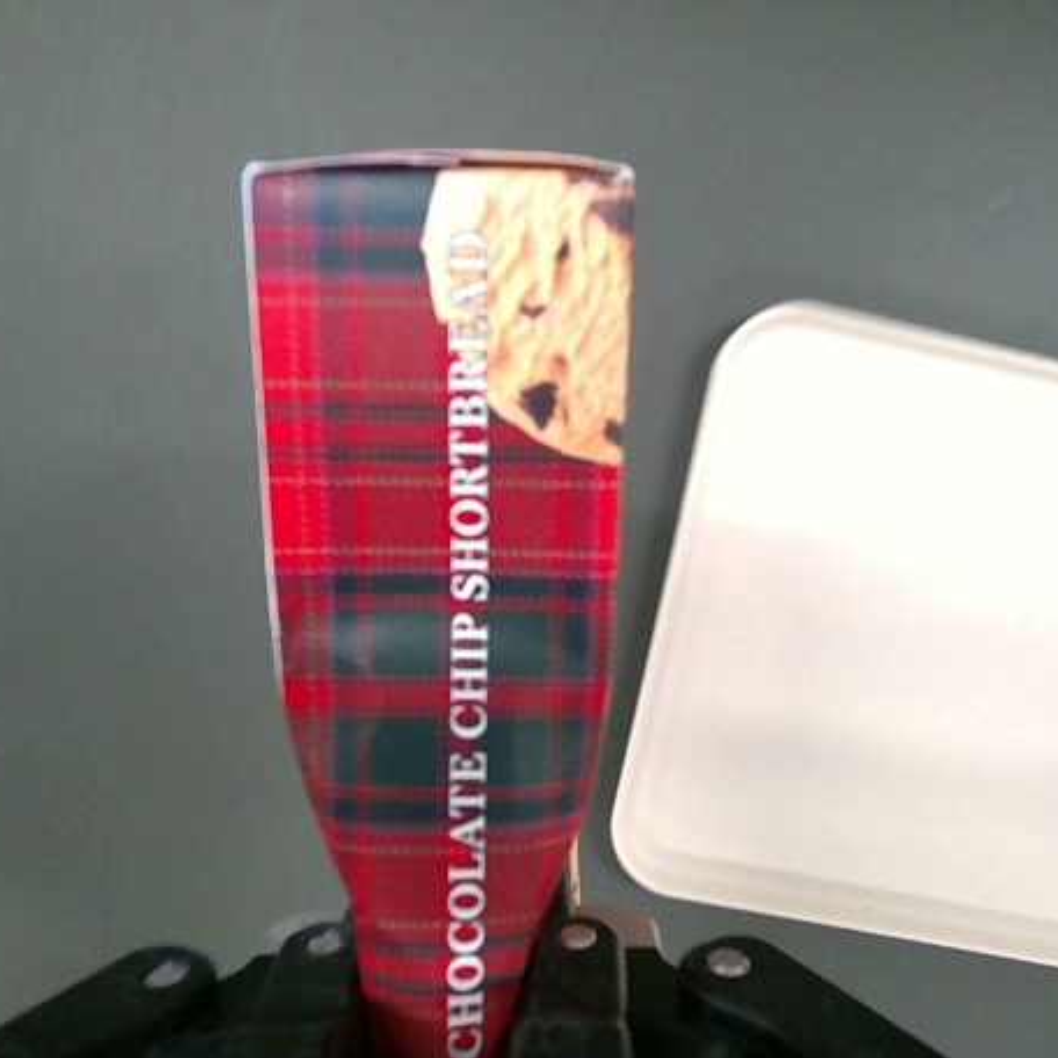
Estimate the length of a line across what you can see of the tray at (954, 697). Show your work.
Physical span ≈ 26.1 cm
Opposite edges: (933, 941), (1040, 357)
Apparent span = √((1040 − 933)² + (941 − 357)²) = 594 px
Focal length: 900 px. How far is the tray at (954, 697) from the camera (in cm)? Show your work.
Distance = focal length × physical span / apparent span = 900 × 26.1 / 594 = 39.5 cm
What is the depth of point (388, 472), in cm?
9.3
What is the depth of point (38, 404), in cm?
35.0
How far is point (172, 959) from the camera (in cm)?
11.2
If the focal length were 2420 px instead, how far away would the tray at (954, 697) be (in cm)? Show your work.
Distance = focal length × physical span / apparent span = 2420 × 26.1 / 594 = 106.3 cm
